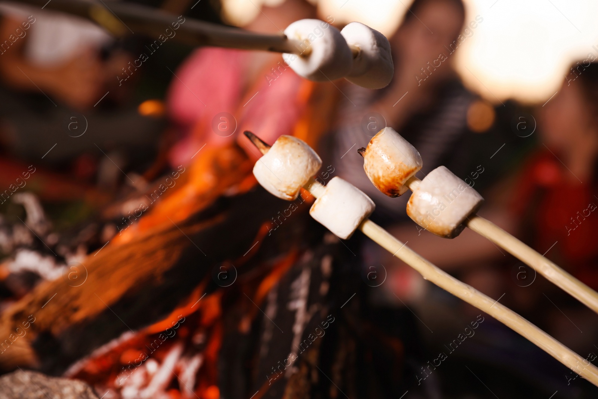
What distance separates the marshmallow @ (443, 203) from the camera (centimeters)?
Depth: 17.0 cm.
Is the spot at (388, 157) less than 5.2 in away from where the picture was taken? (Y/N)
N.
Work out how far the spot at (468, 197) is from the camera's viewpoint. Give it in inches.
Looks like 6.7 in.
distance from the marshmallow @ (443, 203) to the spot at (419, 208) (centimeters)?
Roughly 1.0 cm in a straight line.
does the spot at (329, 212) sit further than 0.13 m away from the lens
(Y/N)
Y.
